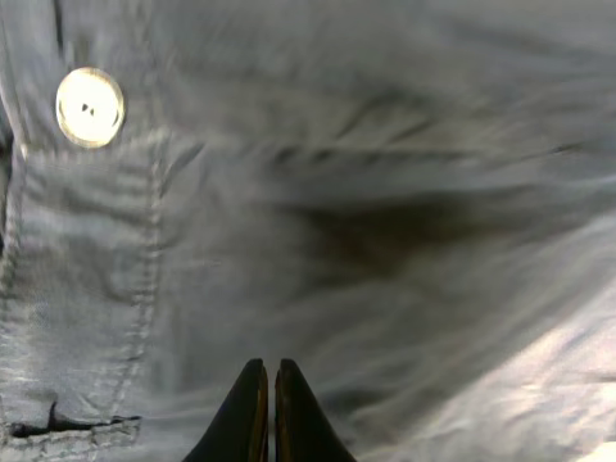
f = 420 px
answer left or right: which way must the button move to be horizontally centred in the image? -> Right.
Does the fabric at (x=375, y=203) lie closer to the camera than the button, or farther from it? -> Farther.
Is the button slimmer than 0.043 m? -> Yes.
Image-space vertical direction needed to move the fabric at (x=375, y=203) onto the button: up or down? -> Up.
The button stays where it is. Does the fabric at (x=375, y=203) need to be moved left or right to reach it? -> Left.
